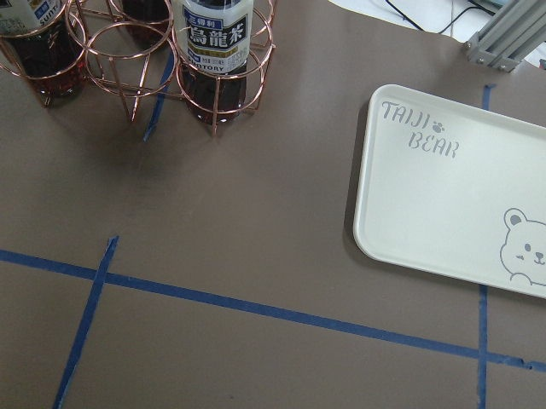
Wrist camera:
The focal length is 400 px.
Does point [239, 54] appear deeper in the image than point [456, 322]? Yes or no?
=> No
Point [110, 142] is how far from point [57, 204] in millimeters? Roughly is fine. Just the number.
=> 81
Give me the direct distance from point [284, 131] to point [239, 54]. (Unit: millimeters) Roughly is fine. Just the number.
=> 140
How far does point [57, 204] lie from the point of view of this shot in millimeters? Roughly is fine. Just the number.
=> 389
What's the z-distance of point [284, 131] from the camera in millimeters? Roughly is fine. Just the number.
=> 456
depth of point [512, 293]
(Unit: millimeters) Roughly is fine. Just the number.
=> 447
